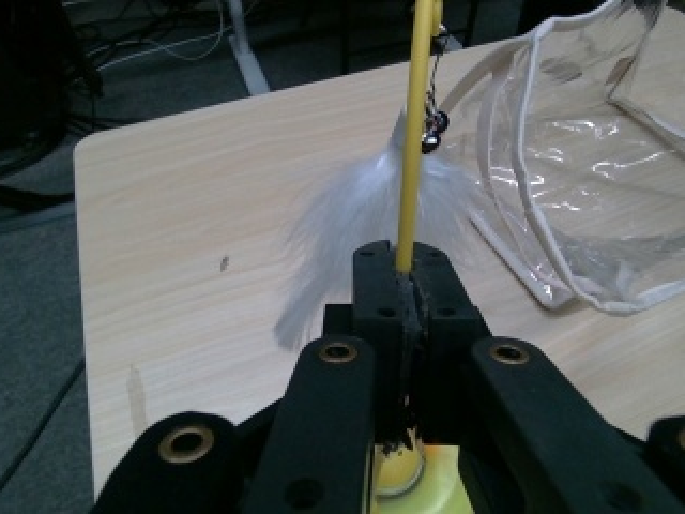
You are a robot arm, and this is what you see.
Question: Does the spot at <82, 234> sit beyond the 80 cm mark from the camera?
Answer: No.

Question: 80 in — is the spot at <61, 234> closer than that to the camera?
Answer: Yes.

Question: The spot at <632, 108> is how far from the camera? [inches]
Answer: Roughly 19.1 in.

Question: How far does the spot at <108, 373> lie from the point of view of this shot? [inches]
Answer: Roughly 12.9 in.

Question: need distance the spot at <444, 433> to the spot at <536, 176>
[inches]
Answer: Roughly 15.8 in.

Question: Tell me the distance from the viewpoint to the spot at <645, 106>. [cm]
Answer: Roughly 50.0 cm.

